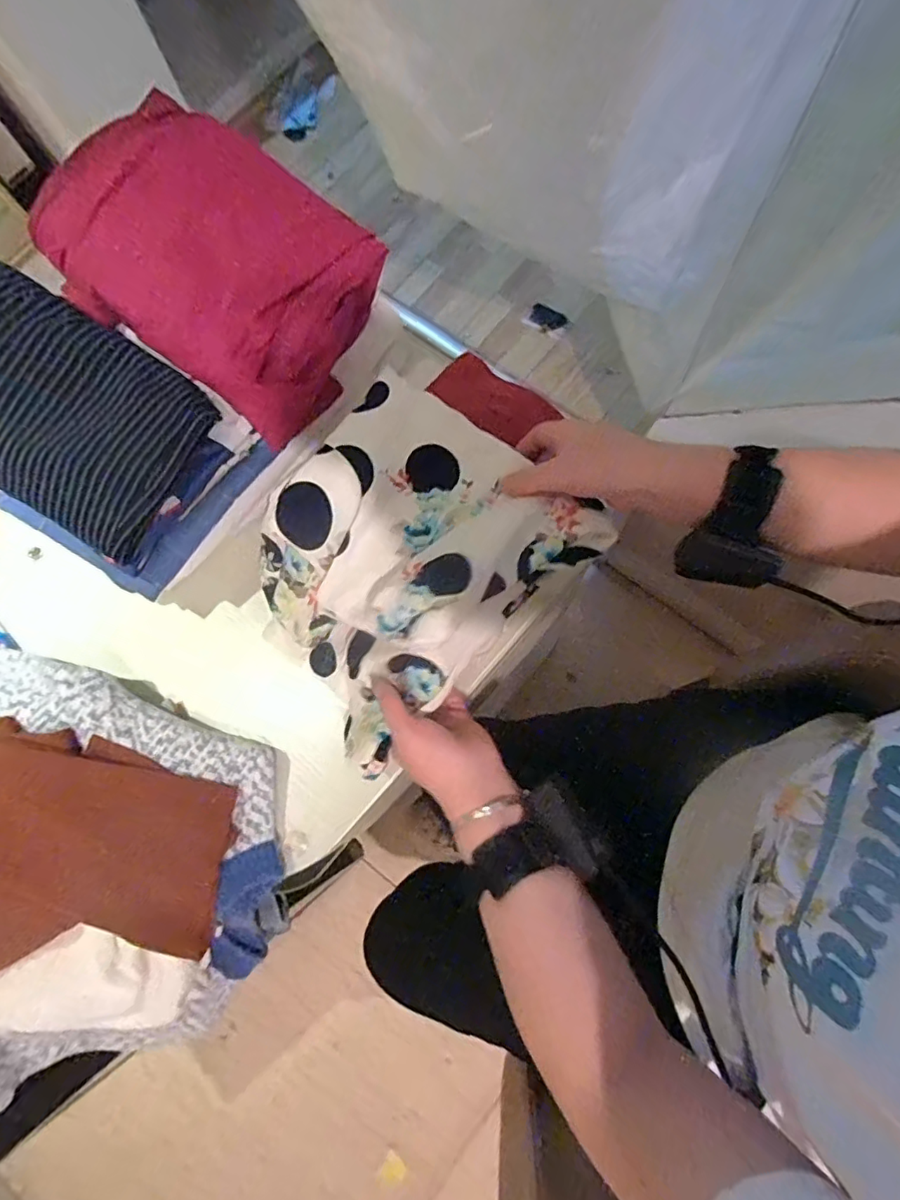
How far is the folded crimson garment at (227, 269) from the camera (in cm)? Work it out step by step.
Edges: (46, 181), (338, 393)
Real size ≈ 31.2 cm
Apparent size = √((338 − 46)² + (393 − 181)²) = 361 px
Focal length ≈ 550 px
Depth = focal length × real size ÷ apparent size = 550 × 31.2 ÷ 361 = 47.5 cm
